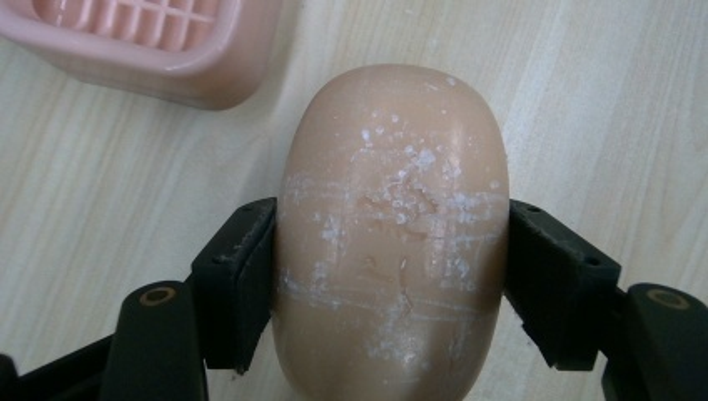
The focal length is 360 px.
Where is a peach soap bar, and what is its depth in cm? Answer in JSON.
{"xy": [394, 201], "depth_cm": 7.3}
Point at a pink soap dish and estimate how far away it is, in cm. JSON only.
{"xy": [181, 50], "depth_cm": 11.3}
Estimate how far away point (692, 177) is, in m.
0.147
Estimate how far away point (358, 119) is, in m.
0.076
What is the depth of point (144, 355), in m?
0.053
